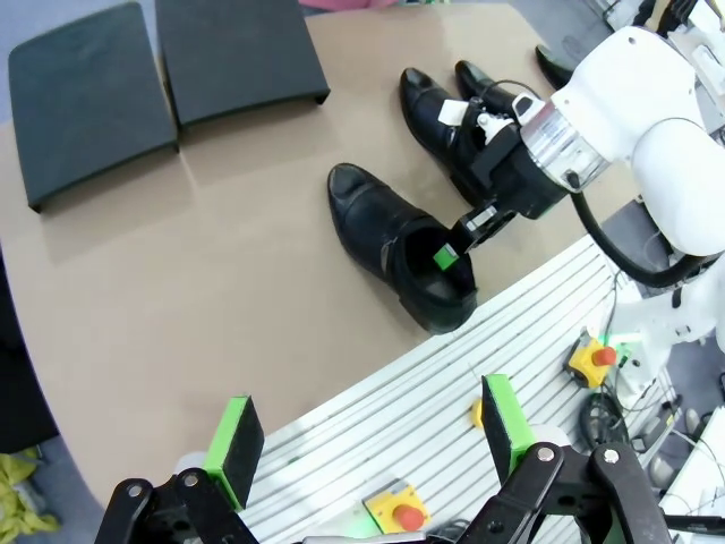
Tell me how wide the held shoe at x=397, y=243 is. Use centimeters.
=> It's about 10.1 cm across.
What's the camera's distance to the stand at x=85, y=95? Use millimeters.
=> About 404 mm.
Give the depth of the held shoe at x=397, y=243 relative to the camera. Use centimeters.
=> About 45.8 cm from the camera.
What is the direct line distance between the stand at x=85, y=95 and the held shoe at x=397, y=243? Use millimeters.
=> That's roughly 442 mm.
